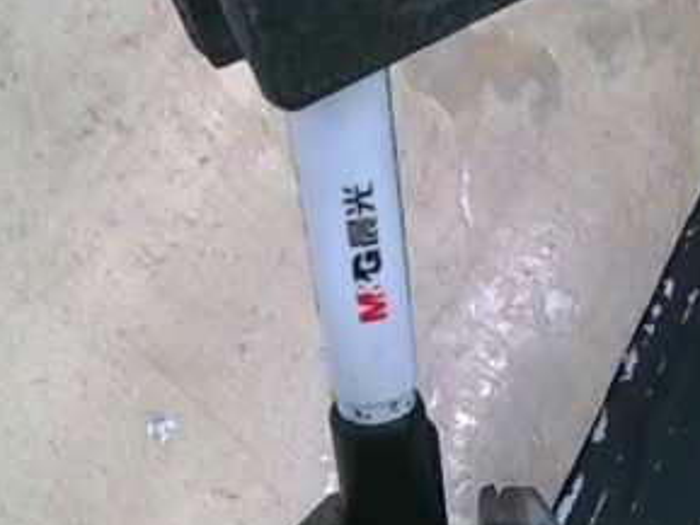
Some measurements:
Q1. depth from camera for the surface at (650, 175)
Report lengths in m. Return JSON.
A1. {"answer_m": 0.296}

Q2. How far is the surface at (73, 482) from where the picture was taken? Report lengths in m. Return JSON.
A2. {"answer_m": 0.238}

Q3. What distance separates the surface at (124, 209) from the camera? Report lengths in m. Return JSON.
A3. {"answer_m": 0.254}

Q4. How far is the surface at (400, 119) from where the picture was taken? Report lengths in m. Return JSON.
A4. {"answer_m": 0.278}

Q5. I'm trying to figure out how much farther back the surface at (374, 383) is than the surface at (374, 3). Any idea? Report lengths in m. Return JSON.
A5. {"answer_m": 0.020}

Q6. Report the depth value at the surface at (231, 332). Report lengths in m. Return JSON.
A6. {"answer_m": 0.255}

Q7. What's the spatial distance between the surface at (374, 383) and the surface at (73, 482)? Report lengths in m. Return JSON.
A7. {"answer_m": 0.148}

